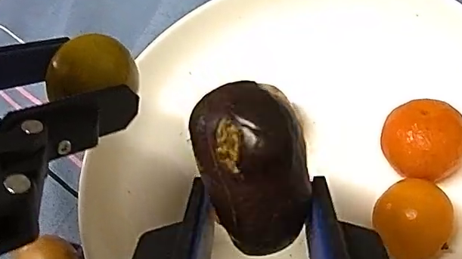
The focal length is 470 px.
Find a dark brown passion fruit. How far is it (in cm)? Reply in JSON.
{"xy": [250, 167], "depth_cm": 9.6}
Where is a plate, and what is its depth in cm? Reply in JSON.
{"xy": [342, 33], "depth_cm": 29.2}
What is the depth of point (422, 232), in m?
0.188
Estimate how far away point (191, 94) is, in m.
0.298
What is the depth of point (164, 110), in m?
0.293
